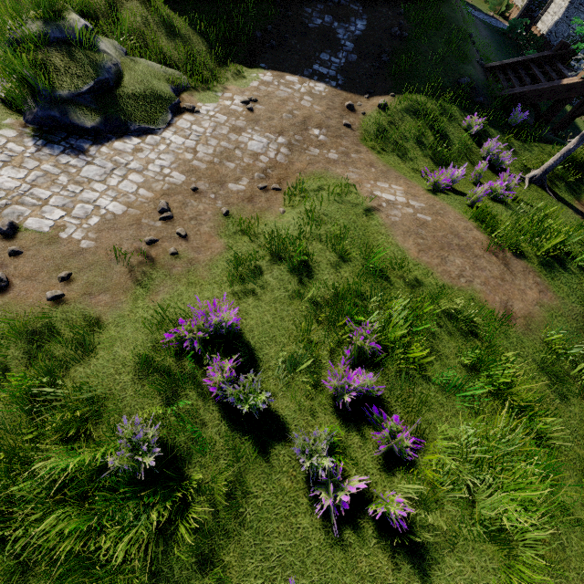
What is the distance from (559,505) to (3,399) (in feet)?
23.5

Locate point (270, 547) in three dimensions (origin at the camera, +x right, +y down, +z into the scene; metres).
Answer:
(-0.25, 2.98, 3.40)

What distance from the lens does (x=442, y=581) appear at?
3.10 metres

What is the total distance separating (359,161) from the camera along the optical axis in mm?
8539

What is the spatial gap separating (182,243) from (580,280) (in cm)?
891

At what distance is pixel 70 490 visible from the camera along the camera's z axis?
10.2 feet

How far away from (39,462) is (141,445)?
1322mm

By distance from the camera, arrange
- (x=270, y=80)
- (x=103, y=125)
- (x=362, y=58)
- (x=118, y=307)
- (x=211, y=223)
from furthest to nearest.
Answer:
(x=362, y=58) → (x=270, y=80) → (x=103, y=125) → (x=211, y=223) → (x=118, y=307)

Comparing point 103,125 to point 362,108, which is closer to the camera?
point 103,125

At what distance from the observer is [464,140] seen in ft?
31.2

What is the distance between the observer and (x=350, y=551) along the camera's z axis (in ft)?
10.9

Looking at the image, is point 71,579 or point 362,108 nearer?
point 71,579

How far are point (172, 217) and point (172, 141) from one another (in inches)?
104

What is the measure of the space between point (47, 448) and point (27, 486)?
1.69 ft

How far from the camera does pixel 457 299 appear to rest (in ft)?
18.2

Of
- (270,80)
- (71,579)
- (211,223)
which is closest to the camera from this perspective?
(71,579)

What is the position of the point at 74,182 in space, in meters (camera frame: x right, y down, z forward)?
(-4.46, -2.25, 5.99)

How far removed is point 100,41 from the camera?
7516 mm

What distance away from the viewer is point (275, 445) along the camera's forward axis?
3938 mm

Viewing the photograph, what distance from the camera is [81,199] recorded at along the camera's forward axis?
19.0 feet

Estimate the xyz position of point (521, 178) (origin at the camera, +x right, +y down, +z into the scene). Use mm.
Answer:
(7583, -3754, 9648)

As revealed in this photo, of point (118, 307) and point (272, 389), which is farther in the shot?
point (118, 307)

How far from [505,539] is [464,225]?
6.04 meters
